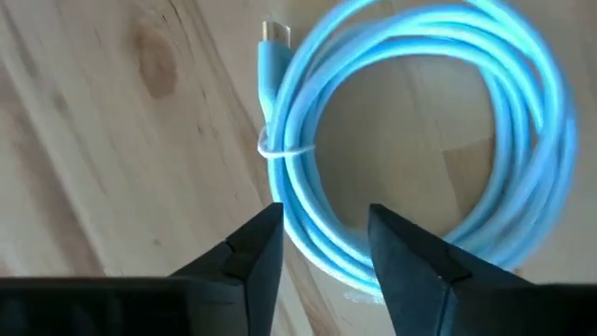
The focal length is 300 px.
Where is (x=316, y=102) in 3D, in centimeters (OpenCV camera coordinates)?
(0.6, -2.9, 12.9)

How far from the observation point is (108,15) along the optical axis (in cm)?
14.0

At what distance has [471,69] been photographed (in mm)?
150

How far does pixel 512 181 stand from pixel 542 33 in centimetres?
7.6

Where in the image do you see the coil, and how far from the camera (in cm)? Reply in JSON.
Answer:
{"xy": [420, 140], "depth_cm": 15.3}

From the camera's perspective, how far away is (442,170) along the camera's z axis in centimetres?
15.5

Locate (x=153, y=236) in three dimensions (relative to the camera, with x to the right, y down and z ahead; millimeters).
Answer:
(-75, 33, 152)

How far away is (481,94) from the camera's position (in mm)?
152

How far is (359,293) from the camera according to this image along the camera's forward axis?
0.161m

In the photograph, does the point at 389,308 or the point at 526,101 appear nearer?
the point at 389,308

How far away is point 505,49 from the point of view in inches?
5.07

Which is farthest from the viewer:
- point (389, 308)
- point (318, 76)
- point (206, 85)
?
point (206, 85)

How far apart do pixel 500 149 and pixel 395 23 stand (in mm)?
83

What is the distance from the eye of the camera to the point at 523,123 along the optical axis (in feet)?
0.465

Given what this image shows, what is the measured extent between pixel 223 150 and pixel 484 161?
13.4cm

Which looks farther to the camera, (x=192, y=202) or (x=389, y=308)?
(x=192, y=202)

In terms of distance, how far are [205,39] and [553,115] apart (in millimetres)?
162

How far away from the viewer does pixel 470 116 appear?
15.3 centimetres
